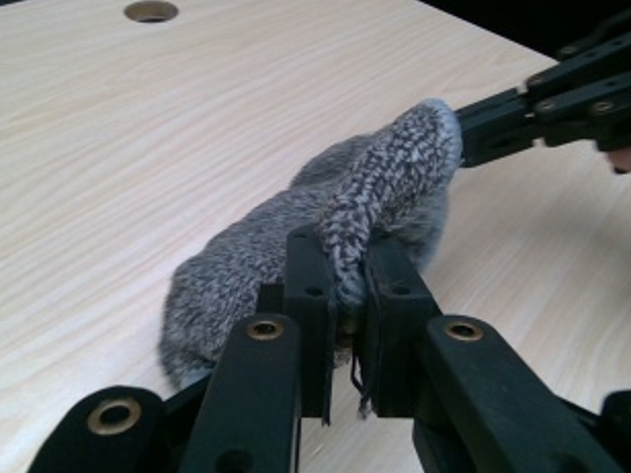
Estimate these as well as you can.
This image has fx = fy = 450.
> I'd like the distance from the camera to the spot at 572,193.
It's about 30.9 cm away.
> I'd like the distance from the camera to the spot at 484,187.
It's about 30.0 cm away.
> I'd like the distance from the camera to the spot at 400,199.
It's about 13.7 cm away.
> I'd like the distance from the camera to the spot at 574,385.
It's about 21.3 cm away.
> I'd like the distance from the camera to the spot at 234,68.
It's about 36.2 cm away.
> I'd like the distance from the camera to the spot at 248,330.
It's about 7.3 cm away.
